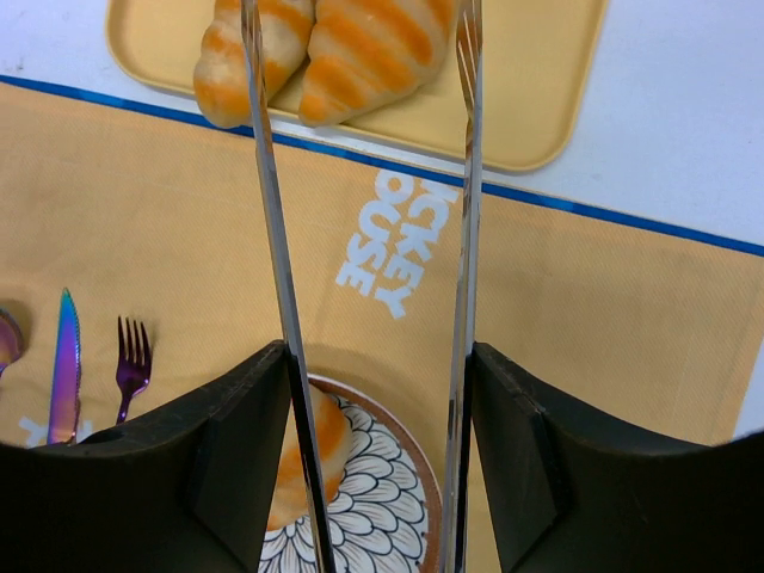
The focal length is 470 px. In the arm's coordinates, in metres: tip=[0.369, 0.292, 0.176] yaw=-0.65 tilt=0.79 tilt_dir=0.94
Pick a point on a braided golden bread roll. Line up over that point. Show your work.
Braided golden bread roll: at (375, 50)
Spot straight below the gripper: (388, 299)
Gap right in the picture ≈ -0.006 m
Gap up in the picture ≈ 0.143 m
Picture right, in the arm's axes = (cos(yaw), sin(yaw)) = (cos(-0.65), sin(-0.65)) = (0.796, -0.605)
Picture up, in the arm's axes = (-sin(yaw), cos(yaw)) = (0.605, 0.796)
Move = gap right * picture right + gap up * picture up = -0.006 * (0.796, -0.605) + 0.143 * (0.605, 0.796) = (0.082, 0.117) m
Goal = tip + move = (0.369, 0.292) + (0.082, 0.117) = (0.451, 0.409) m
Length of the move = sqrt(0.082^2 + 0.117^2) = 0.143 m
Lined up to begin with (within 0.02 m)? 0.143 >= 0.02, so no
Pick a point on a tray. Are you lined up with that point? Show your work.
Tray: at (540, 42)
Spot straight below the gripper: (388, 299)
Gap right in the picture ≈ 0.098 m
Gap up in the picture ≈ 0.165 m
Picture right, in the arm's axes = (cos(yaw), sin(yaw)) = (cos(-0.65), sin(-0.65)) = (0.796, -0.605)
Picture up, in the arm's axes = (-sin(yaw), cos(yaw)) = (0.605, 0.796)
Move = gap right * picture right + gap up * picture up = 0.098 * (0.796, -0.605) + 0.165 * (0.605, 0.796) = (0.178, 0.072) m
Goal = tip + move = (0.369, 0.292) + (0.178, 0.072) = (0.547, 0.364) m
Length of the move = sqrt(0.178^2 + 0.072^2) = 0.192 m
Lined up (within 0.02 m)? 0.192 >= 0.02, so no
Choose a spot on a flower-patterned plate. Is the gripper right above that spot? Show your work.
Flower-patterned plate: at (386, 504)
Spot straight below the gripper: (388, 299)
Gap right in the picture ≈ -0.003 m
Gap up in the picture ≈ -0.138 m
Picture right, in the arm's axes = (cos(yaw), sin(yaw)) = (cos(-0.65), sin(-0.65)) = (0.796, -0.605)
Picture up, in the arm's axes = (-sin(yaw), cos(yaw)) = (0.605, 0.796)
Move = gap right * picture right + gap up * picture up = -0.003 * (0.796, -0.605) + (-0.138) * (0.605, 0.796) = (-0.086, -0.108) m
Goal = tip + move = (0.369, 0.292) + (-0.086, -0.108) = (0.283, 0.184) m
Length of the move = sqrt((-0.086)^2 + (-0.108)^2) = 0.138 m
Lined up (within 0.02 m)? 0.138 >= 0.02, so no
